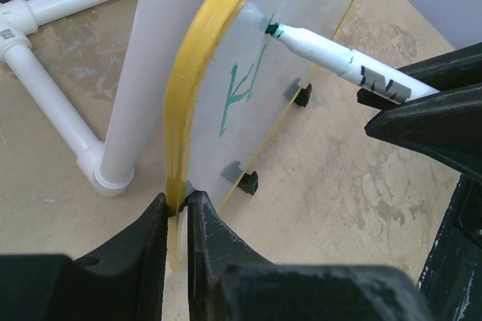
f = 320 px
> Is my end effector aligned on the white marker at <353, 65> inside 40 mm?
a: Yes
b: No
b
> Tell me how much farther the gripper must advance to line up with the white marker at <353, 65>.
11 mm
